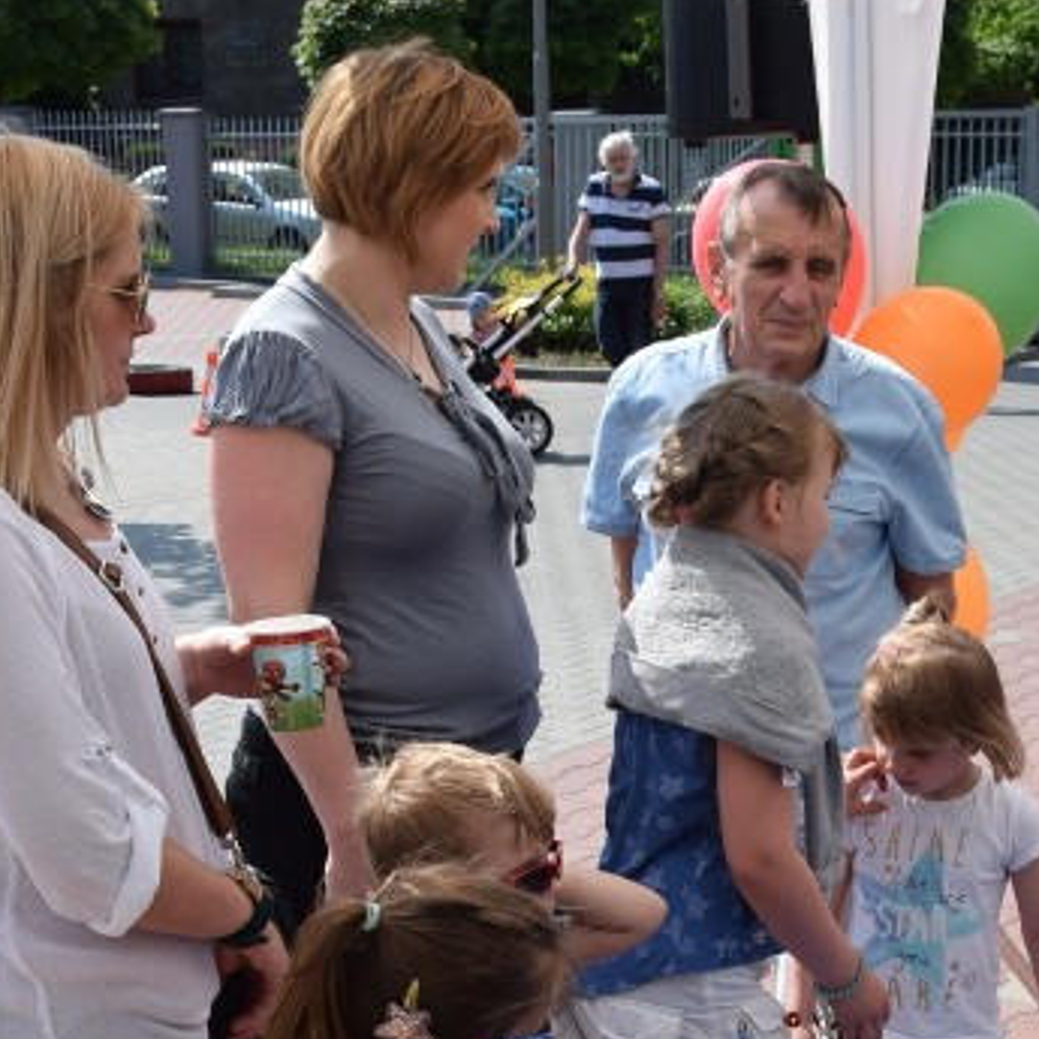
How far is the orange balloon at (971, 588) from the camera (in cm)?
529.3
